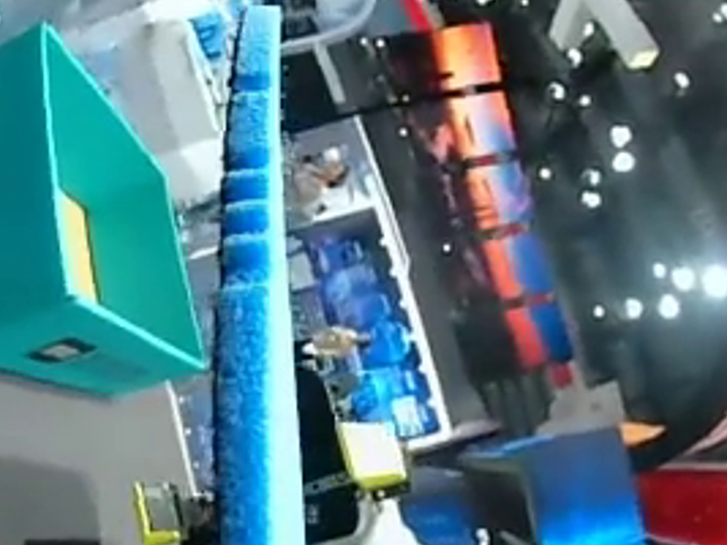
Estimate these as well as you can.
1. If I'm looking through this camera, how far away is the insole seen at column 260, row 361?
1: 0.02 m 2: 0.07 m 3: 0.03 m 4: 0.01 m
2
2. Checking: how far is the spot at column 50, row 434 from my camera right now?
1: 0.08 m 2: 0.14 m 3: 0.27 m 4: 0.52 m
4
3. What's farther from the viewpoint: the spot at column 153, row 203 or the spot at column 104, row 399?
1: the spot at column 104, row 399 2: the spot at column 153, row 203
2
